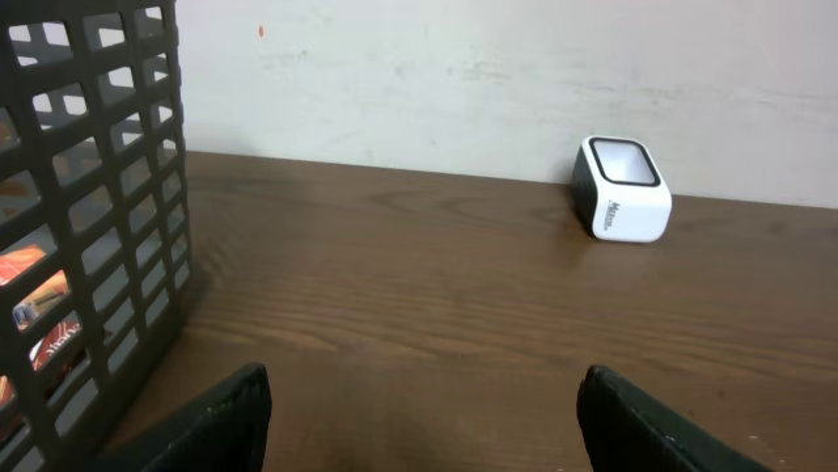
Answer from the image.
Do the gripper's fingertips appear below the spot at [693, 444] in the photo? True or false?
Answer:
False.
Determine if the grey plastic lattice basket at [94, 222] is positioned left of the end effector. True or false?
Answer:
True.
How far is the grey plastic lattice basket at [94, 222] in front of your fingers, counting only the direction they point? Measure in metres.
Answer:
Around 0.105 metres to go.
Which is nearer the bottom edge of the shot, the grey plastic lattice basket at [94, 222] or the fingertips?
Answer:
The fingertips are nearer the bottom of the shot than the grey plastic lattice basket at [94, 222].
